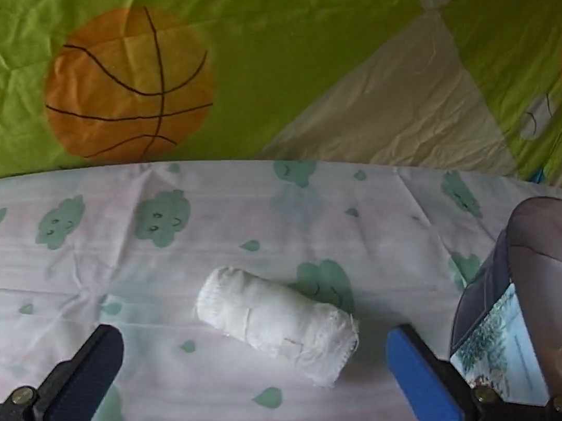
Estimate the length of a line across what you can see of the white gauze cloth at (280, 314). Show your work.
Physical span ≈ 3.3 cm
Edges: (260, 350), (294, 290)
Apparent span = √((294 - 260)² + (350 - 290)²) = 69 px
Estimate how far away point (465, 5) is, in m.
0.177
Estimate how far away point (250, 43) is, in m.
0.205
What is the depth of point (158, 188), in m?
0.264
